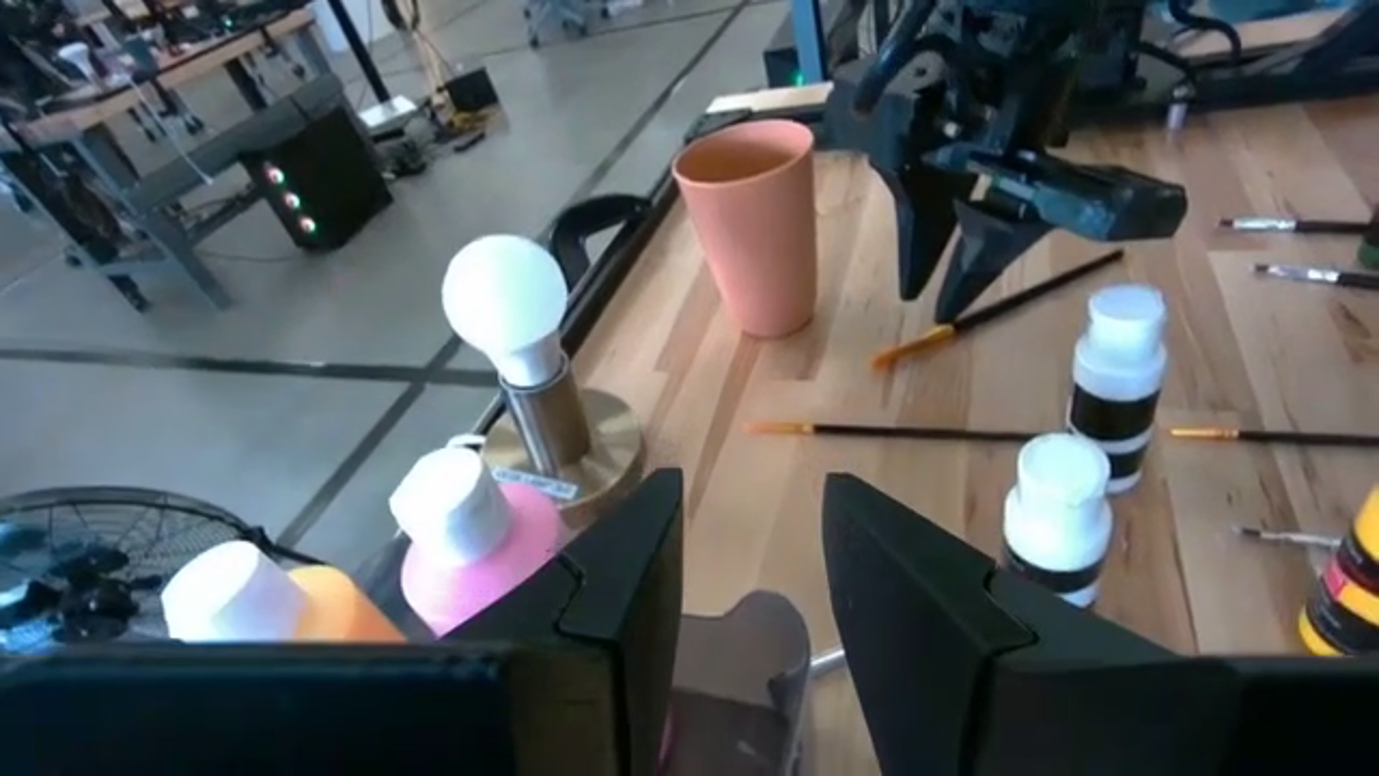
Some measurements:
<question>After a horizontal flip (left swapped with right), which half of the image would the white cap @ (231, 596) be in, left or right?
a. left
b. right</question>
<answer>b</answer>
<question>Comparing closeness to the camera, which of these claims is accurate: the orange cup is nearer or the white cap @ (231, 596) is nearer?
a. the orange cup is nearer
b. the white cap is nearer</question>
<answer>b</answer>
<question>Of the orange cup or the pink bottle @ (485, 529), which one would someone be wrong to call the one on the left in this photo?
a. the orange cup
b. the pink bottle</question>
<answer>a</answer>
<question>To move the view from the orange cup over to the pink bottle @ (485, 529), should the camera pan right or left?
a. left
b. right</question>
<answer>a</answer>
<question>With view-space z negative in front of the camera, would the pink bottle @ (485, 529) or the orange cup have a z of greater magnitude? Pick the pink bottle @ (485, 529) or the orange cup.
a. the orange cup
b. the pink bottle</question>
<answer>a</answer>
